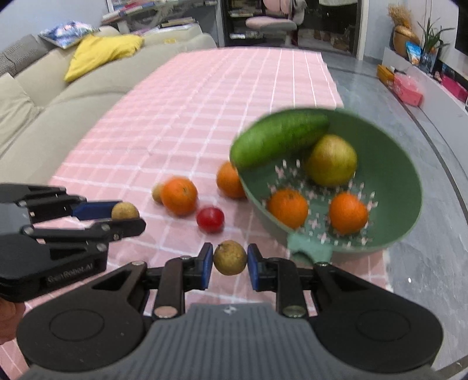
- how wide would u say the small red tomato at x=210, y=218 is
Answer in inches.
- About 1.2 inches.
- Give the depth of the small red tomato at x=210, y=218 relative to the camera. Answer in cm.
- About 22.9 centimeters.
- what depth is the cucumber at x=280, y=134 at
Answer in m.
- About 0.179 meters.
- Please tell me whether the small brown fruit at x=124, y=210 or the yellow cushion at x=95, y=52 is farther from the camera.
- The yellow cushion.
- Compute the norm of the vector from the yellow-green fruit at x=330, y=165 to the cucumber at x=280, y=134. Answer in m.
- About 0.084 meters.
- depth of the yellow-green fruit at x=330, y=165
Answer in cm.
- About 22.5 centimeters.
